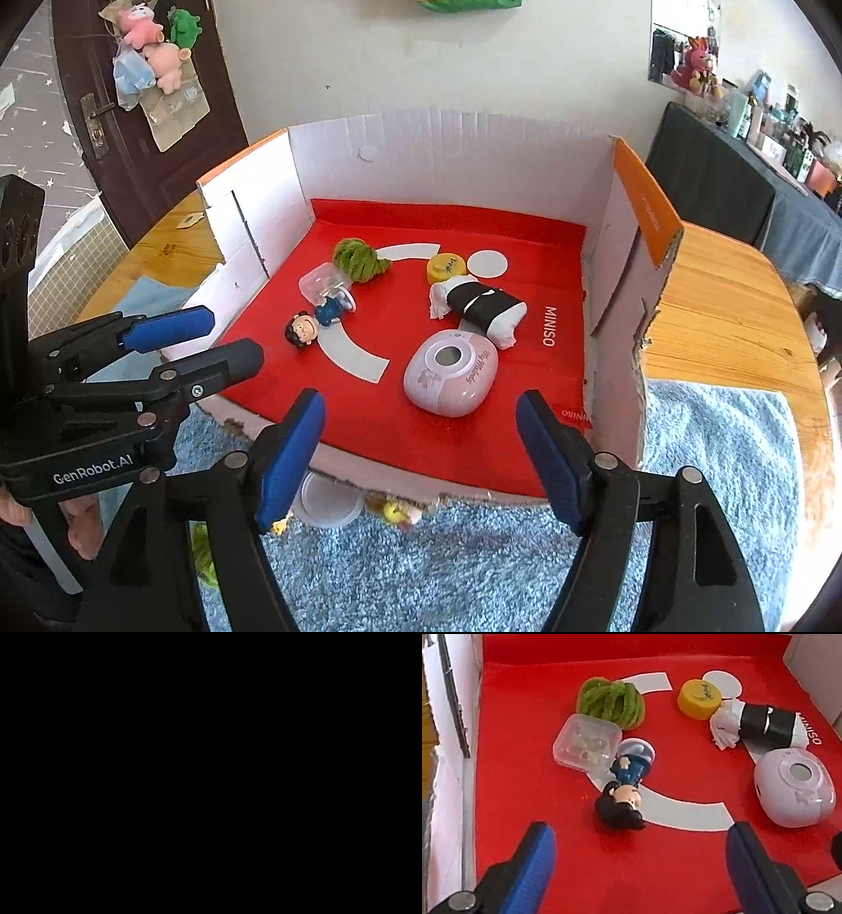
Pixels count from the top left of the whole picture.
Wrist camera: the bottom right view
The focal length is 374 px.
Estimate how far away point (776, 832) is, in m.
0.192
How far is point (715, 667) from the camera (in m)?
0.295
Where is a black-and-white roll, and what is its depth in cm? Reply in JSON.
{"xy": [755, 723], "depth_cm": 22.8}
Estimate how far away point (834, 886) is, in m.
0.150
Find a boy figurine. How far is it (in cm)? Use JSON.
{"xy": [624, 793], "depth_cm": 17.4}
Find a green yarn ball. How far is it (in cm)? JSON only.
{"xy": [612, 701], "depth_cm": 21.2}
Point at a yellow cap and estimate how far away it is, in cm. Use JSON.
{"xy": [700, 697], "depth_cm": 25.0}
